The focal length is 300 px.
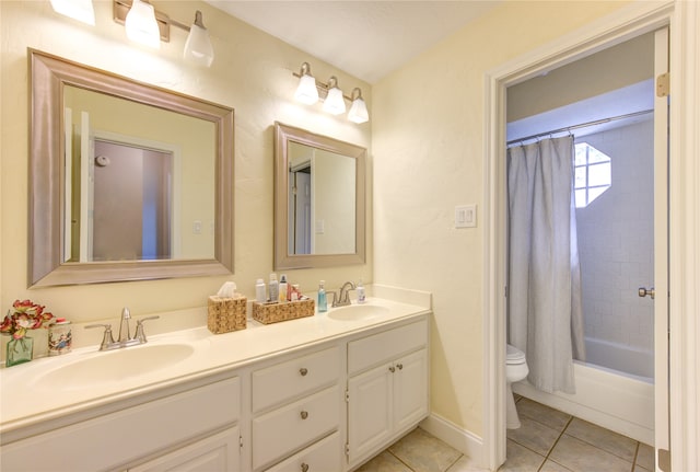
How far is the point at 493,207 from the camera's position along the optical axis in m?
1.49

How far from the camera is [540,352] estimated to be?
2174 millimetres

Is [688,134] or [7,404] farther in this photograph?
[688,134]

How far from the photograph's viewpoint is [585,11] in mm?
1212

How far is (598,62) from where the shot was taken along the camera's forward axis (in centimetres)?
176

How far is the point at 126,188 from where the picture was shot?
1.27m

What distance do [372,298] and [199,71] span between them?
5.45 feet

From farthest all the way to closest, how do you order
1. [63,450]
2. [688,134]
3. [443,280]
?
[443,280] > [688,134] > [63,450]

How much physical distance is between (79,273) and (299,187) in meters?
1.06

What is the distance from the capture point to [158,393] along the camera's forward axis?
888 mm

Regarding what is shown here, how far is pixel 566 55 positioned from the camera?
1.28 metres

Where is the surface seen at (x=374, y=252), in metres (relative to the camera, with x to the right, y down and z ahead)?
(0.18, 0.12, 2.16)

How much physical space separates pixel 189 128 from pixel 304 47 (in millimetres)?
865

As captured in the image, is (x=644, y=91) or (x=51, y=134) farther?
(x=644, y=91)

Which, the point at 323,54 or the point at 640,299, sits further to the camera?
the point at 640,299

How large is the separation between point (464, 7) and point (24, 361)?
2.36 m

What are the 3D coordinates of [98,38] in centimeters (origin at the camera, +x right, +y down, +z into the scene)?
(-102, -80, 120)

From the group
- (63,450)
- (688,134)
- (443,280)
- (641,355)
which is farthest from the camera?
(641,355)

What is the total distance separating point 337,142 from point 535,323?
2002mm

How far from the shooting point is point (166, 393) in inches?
35.5

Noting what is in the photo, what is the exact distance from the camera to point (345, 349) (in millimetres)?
1344

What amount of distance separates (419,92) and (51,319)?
6.84ft

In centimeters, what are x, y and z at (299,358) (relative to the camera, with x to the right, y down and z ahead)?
(-21, 49, 119)
